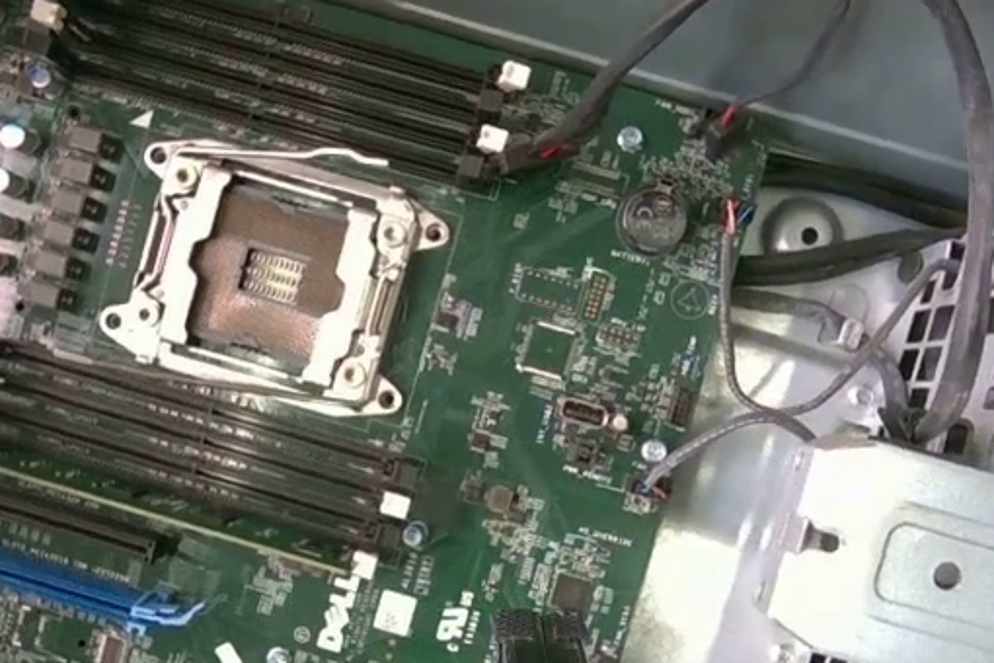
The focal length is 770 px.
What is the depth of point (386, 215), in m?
0.244
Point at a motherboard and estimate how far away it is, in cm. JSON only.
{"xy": [266, 394], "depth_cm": 24.9}
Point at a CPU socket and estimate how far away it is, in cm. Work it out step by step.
Pixel: (269, 281)
Edge pixels: (150, 230), (396, 299)
Size in pixels = √((396 - 150)² + (299 - 230)²) = 255 px
Actual size ≈ 8.3 cm
Depth = focal length × actual size / size in pixels = 770 × 8.3 / 255 = 25.1 cm
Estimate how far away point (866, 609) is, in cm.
16.8
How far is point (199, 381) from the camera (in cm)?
24.5
